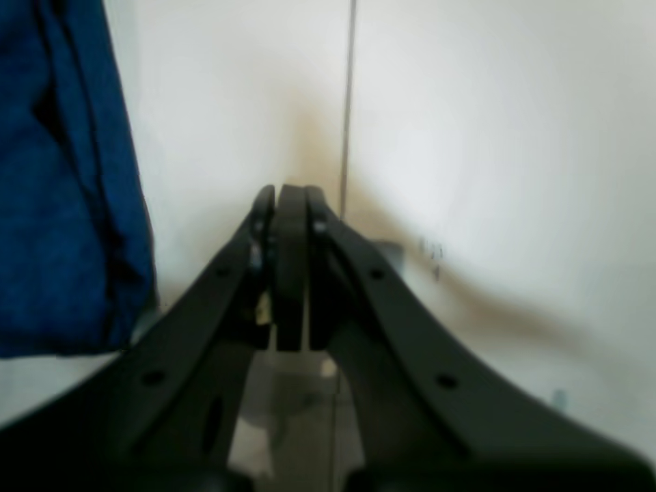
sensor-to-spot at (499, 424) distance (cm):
5.1
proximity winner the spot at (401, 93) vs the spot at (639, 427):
spot at (401, 93)
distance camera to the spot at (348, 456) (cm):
16.3
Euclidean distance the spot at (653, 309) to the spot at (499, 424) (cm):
13.1
